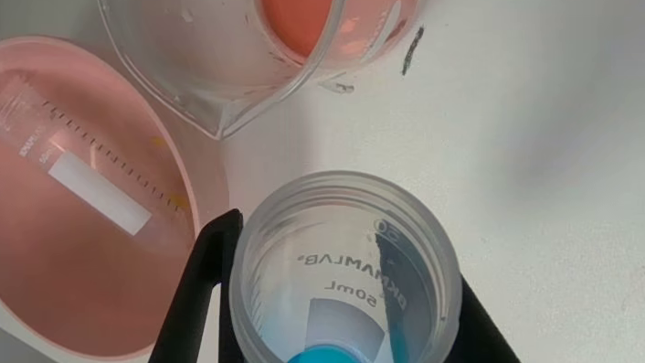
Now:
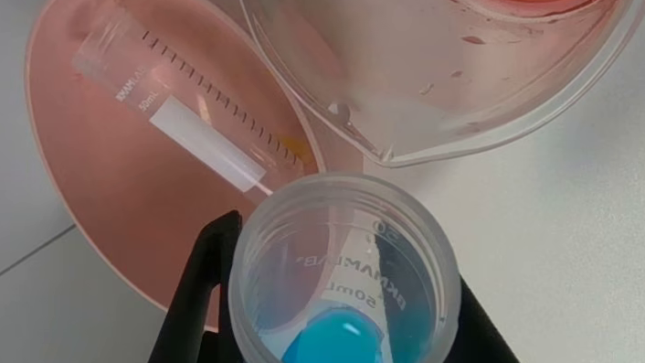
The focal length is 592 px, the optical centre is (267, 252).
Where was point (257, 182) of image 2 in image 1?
[143, 224]
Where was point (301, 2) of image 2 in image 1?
[154, 36]
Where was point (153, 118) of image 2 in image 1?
[51, 170]
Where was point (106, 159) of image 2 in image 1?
[11, 222]
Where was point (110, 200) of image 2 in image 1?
[13, 258]
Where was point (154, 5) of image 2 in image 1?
[53, 80]
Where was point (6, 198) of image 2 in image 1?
out of view
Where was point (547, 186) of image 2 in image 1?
hidden
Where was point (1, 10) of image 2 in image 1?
out of view
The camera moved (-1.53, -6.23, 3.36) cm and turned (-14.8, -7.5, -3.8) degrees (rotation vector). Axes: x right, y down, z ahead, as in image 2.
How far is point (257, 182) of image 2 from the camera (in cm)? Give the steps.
In image 1: (143, 224)
Lens distortion: small
Corrected for the turn = (143, 224) rotated by (14.8, 7.5, 3.8) degrees = (226, 61)
Shift in y = 61 - 182 = -121 px
Pixels from centre = 61 - 252 = -191 px
Depth = (focal length · move down - pixels from centre · move ahead) / shift = (592 · (-6.23) - (-191) · 3.36) / (-121) = (-3688.16 - (-641.76)) / (-121) = -3046.4 / (-121) = 25.2 cm
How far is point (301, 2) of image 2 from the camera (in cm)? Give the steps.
In image 1: (154, 36)
Lens distortion: small
Corrected for the turn = (154, 36) rotated by (14.8, 7.5, 3.8) degrees = (245, -160)
Shift in y = -160 - 2 = -162 px
Pixels from centre = -160 - 252 = -412 px
Depth = (focal length · move down - pixels from centre · move ahead) / shift = (592 · (-6.23) - (-412) · 3.36) / (-162) = (-3688.16 - (-1384.32)) / (-162) = -2303.84 / (-162) = 14.2 cm
